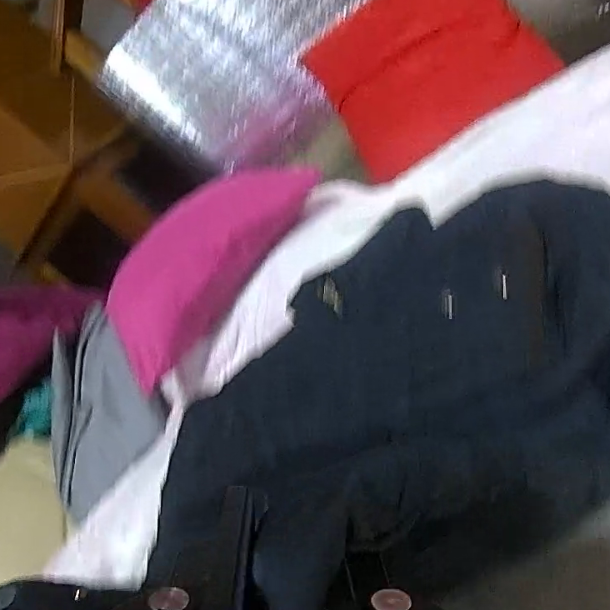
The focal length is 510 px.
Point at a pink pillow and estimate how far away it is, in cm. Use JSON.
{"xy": [186, 273], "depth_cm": 75.0}
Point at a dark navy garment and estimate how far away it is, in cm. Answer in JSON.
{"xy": [533, 405], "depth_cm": 21.1}
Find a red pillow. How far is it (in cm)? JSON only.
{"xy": [436, 52], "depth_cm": 71.8}
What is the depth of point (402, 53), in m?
0.763
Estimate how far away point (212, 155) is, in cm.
118.4
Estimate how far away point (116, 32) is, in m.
1.107
